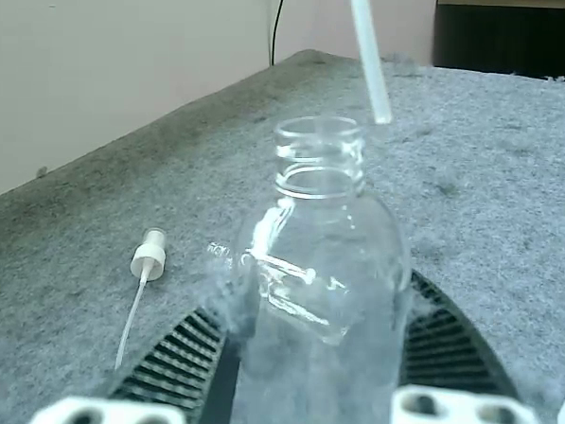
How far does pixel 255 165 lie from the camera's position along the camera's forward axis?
0.433 metres

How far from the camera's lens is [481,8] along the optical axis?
1.040 metres

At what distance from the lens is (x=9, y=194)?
1.427 feet

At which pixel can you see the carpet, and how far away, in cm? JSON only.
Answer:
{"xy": [503, 180], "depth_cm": 36.9}

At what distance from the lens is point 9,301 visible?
307 millimetres

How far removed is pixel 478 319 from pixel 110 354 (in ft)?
0.731

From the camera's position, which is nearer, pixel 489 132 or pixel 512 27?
pixel 489 132

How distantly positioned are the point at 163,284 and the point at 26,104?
26.8 cm

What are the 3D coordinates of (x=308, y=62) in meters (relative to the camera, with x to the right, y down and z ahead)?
(0.041, -0.237, 0.685)

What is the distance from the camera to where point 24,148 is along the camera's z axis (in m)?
0.442

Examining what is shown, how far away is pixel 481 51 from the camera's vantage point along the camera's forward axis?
42.92 inches

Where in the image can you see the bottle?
(319,265)

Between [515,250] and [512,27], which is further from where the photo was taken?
[512,27]

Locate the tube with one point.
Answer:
[368, 57]

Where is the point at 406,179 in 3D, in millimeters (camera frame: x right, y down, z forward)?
(111, -29, 385)

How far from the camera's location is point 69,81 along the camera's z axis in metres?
0.457

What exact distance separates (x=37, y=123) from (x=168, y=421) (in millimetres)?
457

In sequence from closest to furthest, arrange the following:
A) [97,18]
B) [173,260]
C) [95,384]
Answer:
[95,384], [173,260], [97,18]

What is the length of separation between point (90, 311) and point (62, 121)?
26.5cm

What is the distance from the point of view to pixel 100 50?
47.3cm
